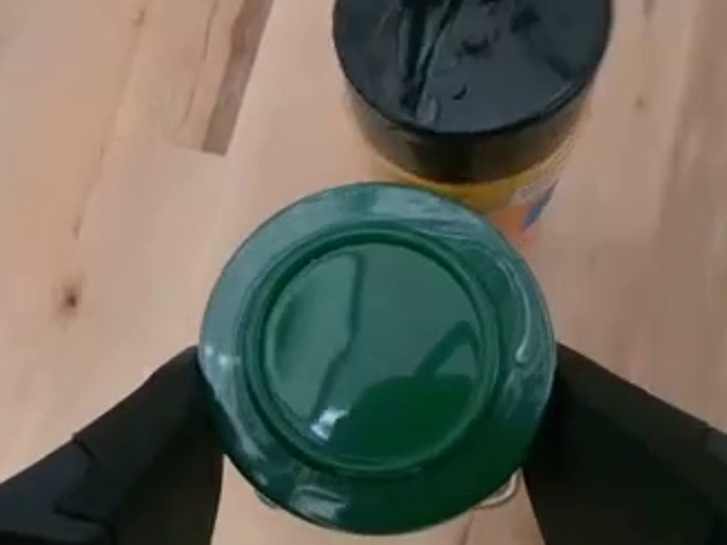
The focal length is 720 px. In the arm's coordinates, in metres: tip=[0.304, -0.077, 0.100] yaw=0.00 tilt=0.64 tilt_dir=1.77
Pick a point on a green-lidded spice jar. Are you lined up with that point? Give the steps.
Green-lidded spice jar: at (375, 344)
Going straight down, the gripper lands at: (364, 383)
Gap right in the image ≈ 0.003 m
Gap up in the image ≈ 0.002 m
Image right, in the arm's axes = (cos(yaw), sin(yaw)) = (cos(0.00), sin(0.00)) = (1.000, 0.000)
Image up, in the arm's axes = (-sin(yaw), cos(yaw)) = (0.000, 1.000)
Move = gap right × image right + gap up × image up = 0.003 × (1.000, 0.000) + 0.002 × (0.000, 1.000) = (0.003, 0.002) m
Goal = tip + move = (0.304, -0.077) + (0.003, 0.002) = (0.307, -0.075) m
Distance to move = √(0.003² + 0.002²) = 0.004 m
Lined up (within 0.02 m)? 0.004 < 0.02, so yes
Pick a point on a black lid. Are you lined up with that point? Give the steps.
Black lid: at (473, 16)
Going straight down, the gripper lands at: (364, 383)
Gap right in the image ≈ 0.019 m
Gap up in the image ≈ 0.056 m
Image right, in the arm's axes = (cos(yaw), sin(yaw)) = (cos(0.00), sin(0.00)) = (1.000, 0.000)
Image up, in the arm's axes = (-sin(yaw), cos(yaw)) = (0.000, 1.000)
Move = gap right × image right + gap up × image up = 0.019 × (1.000, 0.000) + 0.056 × (0.000, 1.000) = (0.019, 0.056) m
Goal = tip + move = (0.304, -0.077) + (0.019, 0.056) = (0.323, -0.021) m
Distance to move = √(0.019² + 0.056²) = 0.059 m
Lined up (within 0.02 m)? 0.059 ≥ 0.02, so no
